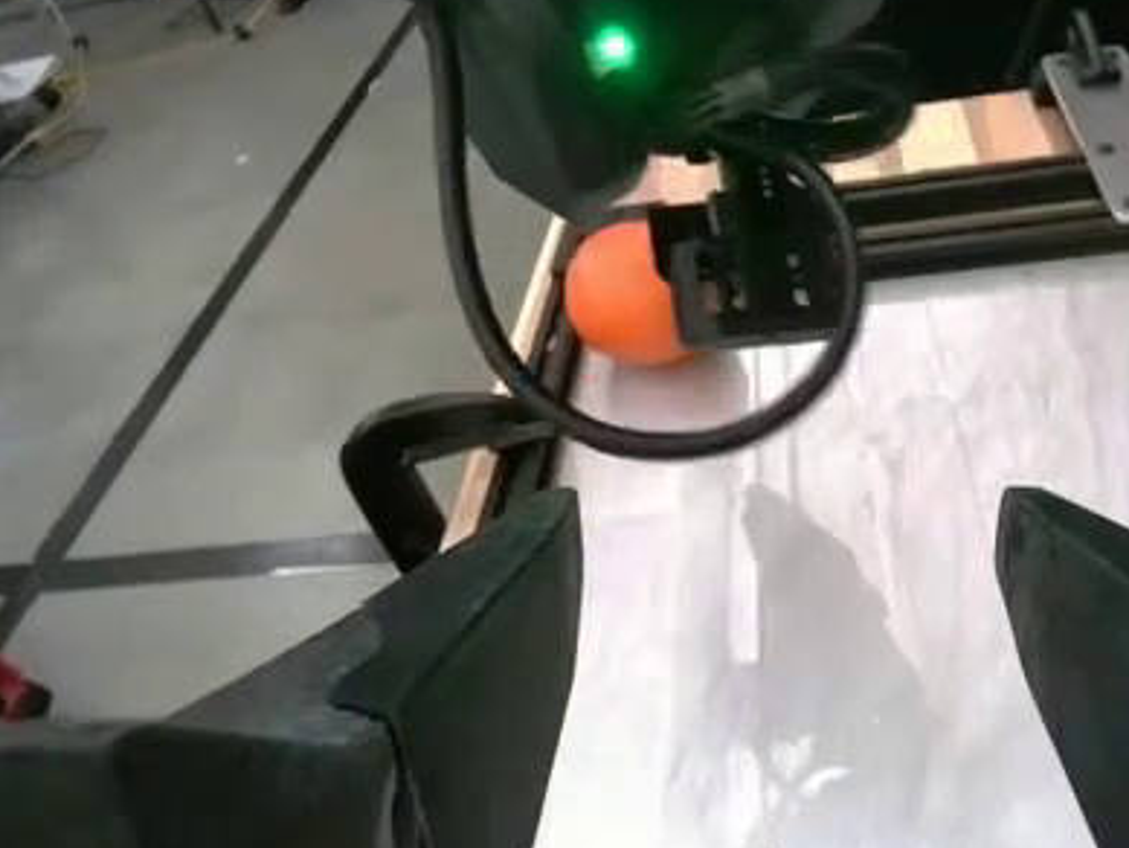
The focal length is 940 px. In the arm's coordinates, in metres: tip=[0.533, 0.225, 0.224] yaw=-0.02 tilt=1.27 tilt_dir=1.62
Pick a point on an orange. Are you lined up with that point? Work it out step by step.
Orange: pixel (619, 306)
Where the gripper would land if it went straight down: below the image
Gap right in the image ≈ -0.084 m
Gap up in the image ≈ 0.291 m
Image right, in the arm's axes = (cos(yaw), sin(yaw)) = (cos(-0.02), sin(-0.02)) = (1.000, -0.020)
Image up, in the arm's axes = (-sin(yaw), cos(yaw)) = (0.020, 1.000)
Move = gap right × image right + gap up × image up = -0.084 × (1.000, -0.020) + 0.291 × (0.020, 1.000) = (-0.078, 0.293) m
Goal = tip + move = (0.533, 0.225) + (-0.078, 0.293) = (0.455, 0.518) m
Length of the move = √((-0.078)² + 0.293²) = 0.303 m
Lined up (within 0.02 m)? 0.303 ≥ 0.02, so no
